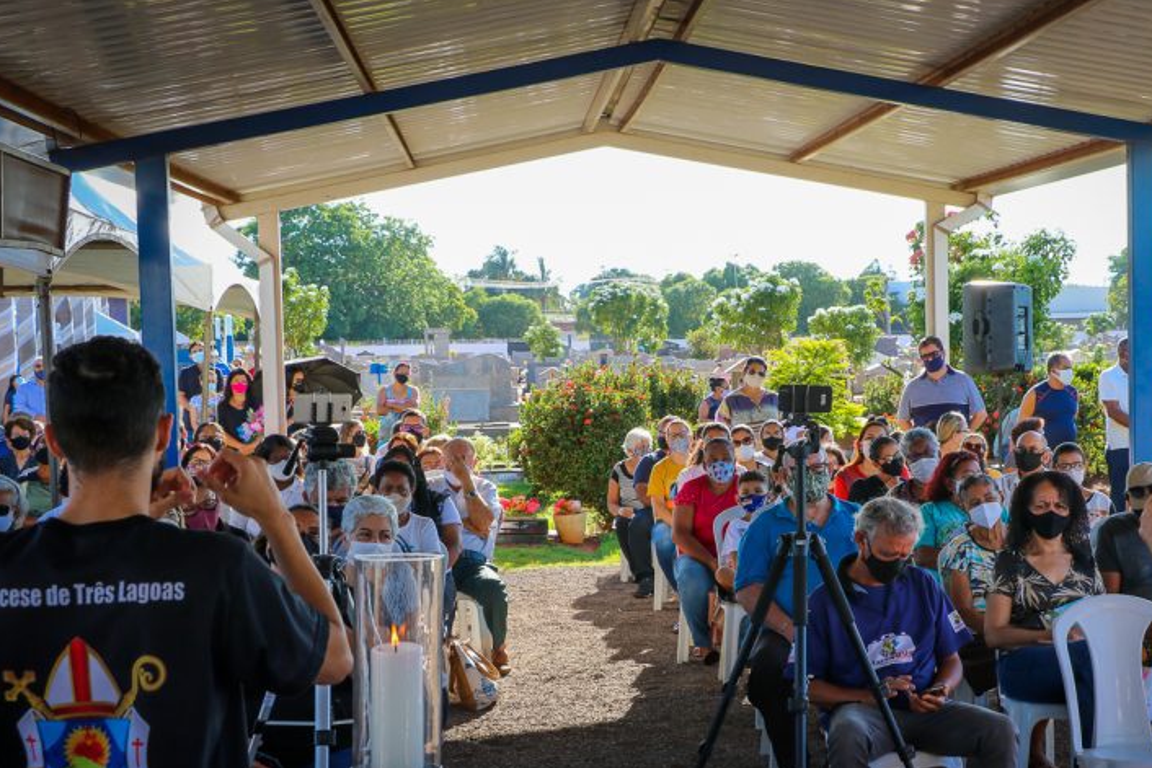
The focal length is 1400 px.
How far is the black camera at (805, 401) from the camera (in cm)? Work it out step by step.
Endpoints: (778, 399), (833, 399)
Actual size ≈ 19.0 cm
Size in the image = 833 - 778 = 55 px
Depth = focal length · actual size / size in the image = 1400 · 19.0 / 55 = 483.6 cm
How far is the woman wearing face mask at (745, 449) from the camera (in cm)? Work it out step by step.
Endpoints: (741, 424), (750, 469)
Actual size ≈ 32.1 cm
Size in the image = √((750 - 741)² + (469 - 424)²) = 46 px
Depth = focal length · actual size / size in the image = 1400 · 32.1 / 46 = 977.0 cm
